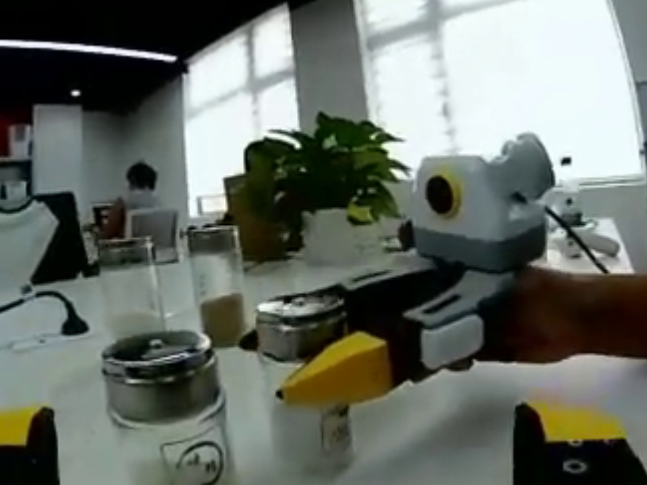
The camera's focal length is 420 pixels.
If you measured from the camera, would the seasoning bottle at (x=312, y=436) or the plant at (x=320, y=172) be closer? Reply in plain English. Answer: Closer: the seasoning bottle
If you measured from the camera, would the point at (x=578, y=142) or the point at (x=280, y=126) be closer? Reply in plain English. Answer: Closer: the point at (x=578, y=142)
If you measured from the camera, would the point at (x=434, y=162) or the point at (x=322, y=116) be closer? Reply in plain English. Answer: Closer: the point at (x=434, y=162)
If you measured from the camera, would the point at (x=604, y=426) or the point at (x=362, y=66) be closer? Reply in plain English. Answer: Closer: the point at (x=604, y=426)
What's the range from the camera to the point at (x=314, y=318)? Reply in plain English. Answer: That's 0.187m.
Using depth, how far is the plant at (x=320, y=172) from the seasoning bottle at (x=312, y=436)? Reply in plain English. Answer: Around 0.812m, point to point.
Can you estimate how far the point at (x=314, y=318) is from the point at (x=322, y=116)? Reply in plain English. Answer: I'd say 0.886m.
